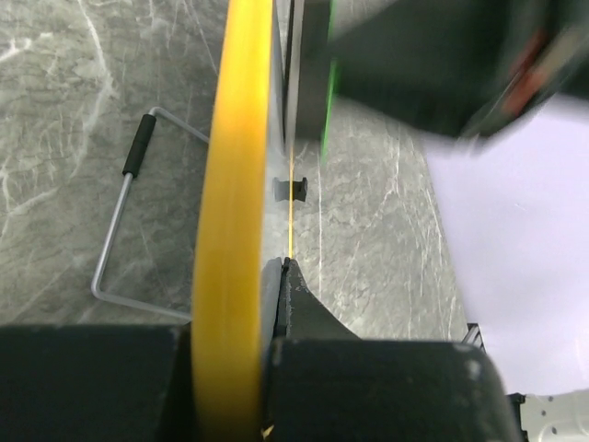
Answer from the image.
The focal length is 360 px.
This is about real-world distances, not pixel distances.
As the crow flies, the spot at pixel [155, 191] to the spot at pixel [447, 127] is 208 mm.
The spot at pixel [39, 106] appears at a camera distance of 225 mm.
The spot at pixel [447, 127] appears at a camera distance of 171 mm.
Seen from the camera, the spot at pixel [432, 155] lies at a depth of 773 mm.
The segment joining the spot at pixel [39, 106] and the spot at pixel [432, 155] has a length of 719 mm.
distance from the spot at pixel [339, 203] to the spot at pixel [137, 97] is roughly 268 mm
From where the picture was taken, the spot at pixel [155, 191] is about 275 mm away.
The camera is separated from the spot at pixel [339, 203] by 462 mm.
